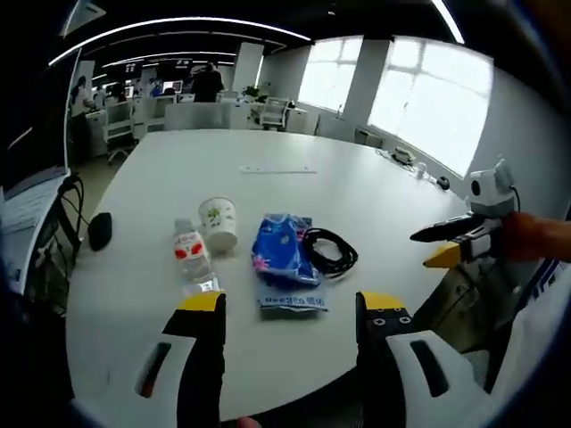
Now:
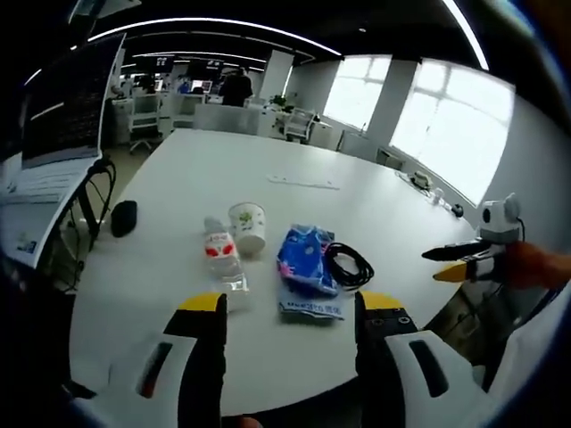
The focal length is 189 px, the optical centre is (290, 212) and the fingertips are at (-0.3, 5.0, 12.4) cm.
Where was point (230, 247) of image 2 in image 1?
[198, 246]
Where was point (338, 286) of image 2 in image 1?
[320, 275]
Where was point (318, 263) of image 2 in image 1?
[294, 252]
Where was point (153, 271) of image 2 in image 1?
[132, 281]
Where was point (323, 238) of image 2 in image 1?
[298, 225]
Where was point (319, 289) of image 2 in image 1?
[298, 280]
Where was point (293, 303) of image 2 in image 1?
[271, 298]
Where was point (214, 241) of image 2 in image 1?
[182, 242]
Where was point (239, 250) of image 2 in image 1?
[210, 248]
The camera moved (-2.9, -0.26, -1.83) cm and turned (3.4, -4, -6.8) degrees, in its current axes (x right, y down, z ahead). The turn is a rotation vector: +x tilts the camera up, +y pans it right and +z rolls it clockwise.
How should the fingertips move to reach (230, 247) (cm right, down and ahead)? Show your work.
In image 1: (198, 246)
Lens distortion: too large to triangulate
Depth by eye ≈ 26.6 cm
Right of the camera ≈ -9.0 cm
Down from the camera ≈ 5.1 cm
Offset = (right, down, depth) - fingertips = (-9.0, 5.1, 26.6) - (-0.3, 5.0, 12.4) = (-8.7, 0.1, 14.2) cm
Between the fingers? no
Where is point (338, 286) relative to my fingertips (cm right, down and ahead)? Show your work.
In image 1: (320, 275)
Lens distortion: too large to triangulate
Depth by eye ≈ 31.3 cm
Right of the camera ≈ 8.6 cm
Down from the camera ≈ 13.3 cm
Offset = (right, down, depth) - fingertips = (8.6, 13.3, 31.3) - (-0.3, 5.0, 12.4) = (8.9, 8.3, 18.9) cm
Between the fingers? no
